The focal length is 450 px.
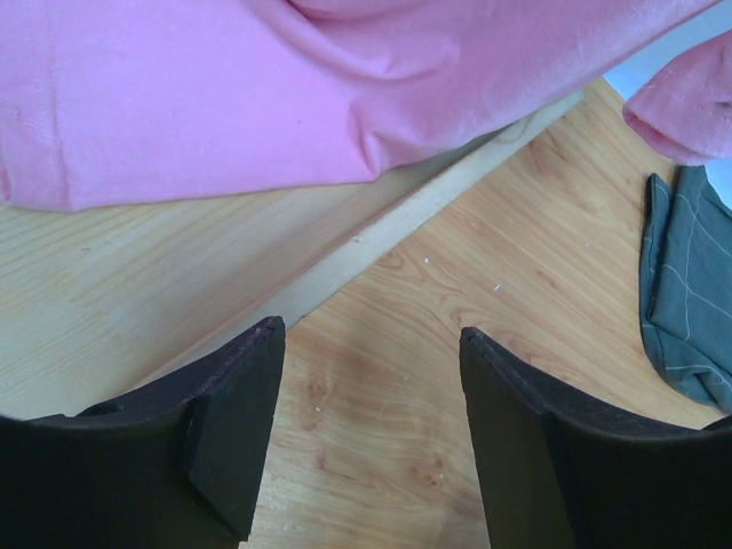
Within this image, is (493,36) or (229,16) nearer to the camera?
(493,36)

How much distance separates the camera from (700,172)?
0.503 metres

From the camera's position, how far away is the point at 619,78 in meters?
0.473

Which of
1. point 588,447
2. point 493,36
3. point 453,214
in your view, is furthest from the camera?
point 453,214

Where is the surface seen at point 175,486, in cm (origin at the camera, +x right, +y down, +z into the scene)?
(-3.2, 3.3, 7.1)

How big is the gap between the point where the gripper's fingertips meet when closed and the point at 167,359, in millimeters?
107

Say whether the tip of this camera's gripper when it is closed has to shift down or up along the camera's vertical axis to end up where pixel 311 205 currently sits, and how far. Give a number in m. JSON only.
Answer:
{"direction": "up", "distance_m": 0.060}

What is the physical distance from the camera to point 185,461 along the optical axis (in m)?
0.075

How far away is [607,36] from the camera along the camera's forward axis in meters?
0.174

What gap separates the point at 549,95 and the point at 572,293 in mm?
207

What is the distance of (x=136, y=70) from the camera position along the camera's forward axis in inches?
8.49

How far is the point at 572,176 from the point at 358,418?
29.6 cm

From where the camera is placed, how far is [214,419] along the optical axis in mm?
87

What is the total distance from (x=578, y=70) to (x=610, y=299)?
263 millimetres

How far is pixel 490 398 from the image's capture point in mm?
112

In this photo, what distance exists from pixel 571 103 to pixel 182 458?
35.1 cm

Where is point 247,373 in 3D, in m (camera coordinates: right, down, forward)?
(-0.031, 0.023, 0.108)

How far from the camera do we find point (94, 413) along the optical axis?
0.235ft

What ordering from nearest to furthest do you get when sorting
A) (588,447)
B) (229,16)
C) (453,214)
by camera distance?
(588,447) < (229,16) < (453,214)

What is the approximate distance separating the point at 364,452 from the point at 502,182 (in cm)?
22.8

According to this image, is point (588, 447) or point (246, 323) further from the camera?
point (246, 323)

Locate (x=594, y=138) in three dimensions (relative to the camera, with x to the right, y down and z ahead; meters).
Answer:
(0.217, -0.137, 0.434)

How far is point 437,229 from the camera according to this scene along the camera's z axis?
0.307 meters

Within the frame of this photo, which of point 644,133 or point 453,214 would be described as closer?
point 644,133

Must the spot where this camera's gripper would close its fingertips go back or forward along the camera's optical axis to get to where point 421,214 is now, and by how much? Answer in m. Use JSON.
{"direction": "forward", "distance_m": 0.083}

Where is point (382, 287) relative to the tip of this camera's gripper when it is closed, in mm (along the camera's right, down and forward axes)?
(7, -13, 125)

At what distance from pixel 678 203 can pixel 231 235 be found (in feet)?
1.529
